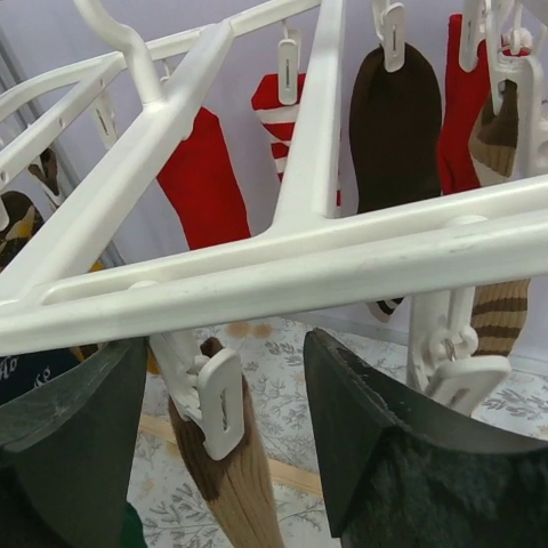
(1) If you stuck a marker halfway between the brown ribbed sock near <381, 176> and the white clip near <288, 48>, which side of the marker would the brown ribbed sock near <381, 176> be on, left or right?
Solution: right
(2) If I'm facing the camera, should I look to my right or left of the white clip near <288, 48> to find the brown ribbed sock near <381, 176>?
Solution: left
